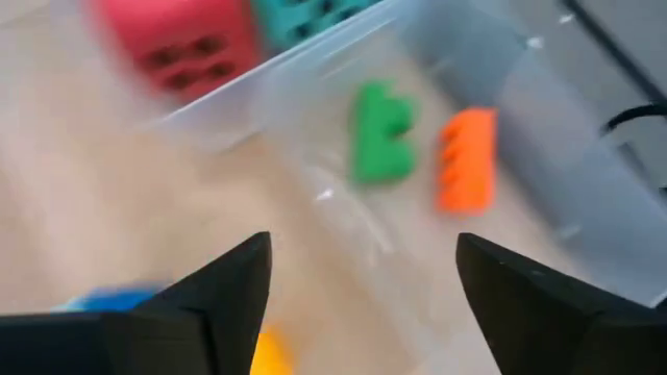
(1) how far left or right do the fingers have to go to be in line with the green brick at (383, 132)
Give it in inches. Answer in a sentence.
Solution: Lining my fingers up with the green brick at (383, 132) takes a sideways move of 0.9 in right.
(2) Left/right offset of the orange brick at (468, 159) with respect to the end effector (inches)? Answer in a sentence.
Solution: Laterally, the orange brick at (468, 159) lies away from the gripper tips by 3.2 in right.
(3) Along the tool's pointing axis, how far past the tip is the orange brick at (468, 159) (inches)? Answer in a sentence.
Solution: For the fingertips to be even with the orange brick at (468, 159), the arm must advance 5.2 in.
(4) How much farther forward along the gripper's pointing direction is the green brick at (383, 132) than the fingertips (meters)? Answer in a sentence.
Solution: For the fingertips to be even with the green brick at (383, 132), the arm must advance 0.141 m.
